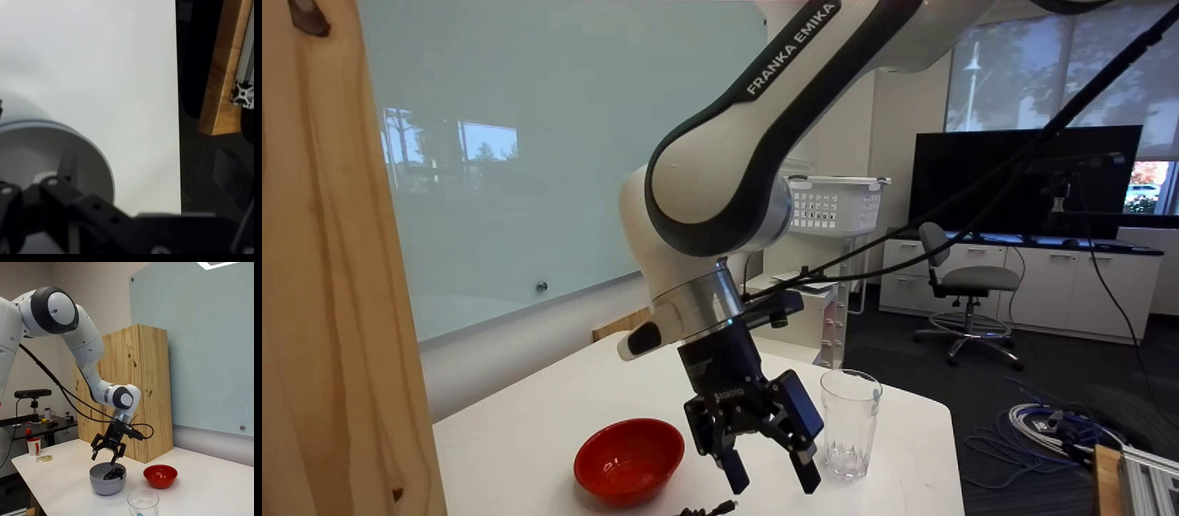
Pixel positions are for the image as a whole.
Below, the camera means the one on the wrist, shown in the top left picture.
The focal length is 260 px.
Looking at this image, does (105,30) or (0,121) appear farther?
(105,30)

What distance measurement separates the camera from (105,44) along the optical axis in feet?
1.002

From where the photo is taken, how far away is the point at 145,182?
1.375ft

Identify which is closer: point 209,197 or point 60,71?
point 60,71

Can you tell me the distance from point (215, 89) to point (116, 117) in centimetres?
17.3

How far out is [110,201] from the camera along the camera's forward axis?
264mm

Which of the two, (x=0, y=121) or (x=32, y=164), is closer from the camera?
(x=0, y=121)

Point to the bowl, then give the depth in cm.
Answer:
(32, 124), 20.1 cm

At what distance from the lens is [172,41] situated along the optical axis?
0.365m

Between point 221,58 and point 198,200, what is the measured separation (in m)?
1.535

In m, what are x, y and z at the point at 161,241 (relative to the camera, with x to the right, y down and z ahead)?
(0.010, 0.032, 0.075)

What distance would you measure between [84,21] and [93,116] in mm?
112

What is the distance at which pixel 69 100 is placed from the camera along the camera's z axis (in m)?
0.298

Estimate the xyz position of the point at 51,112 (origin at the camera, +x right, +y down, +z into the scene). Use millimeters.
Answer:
(-86, -16, 290)

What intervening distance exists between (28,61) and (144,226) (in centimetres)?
23.0

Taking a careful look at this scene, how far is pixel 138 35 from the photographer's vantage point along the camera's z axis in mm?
330

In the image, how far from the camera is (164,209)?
0.467 metres

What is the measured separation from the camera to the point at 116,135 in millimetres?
355
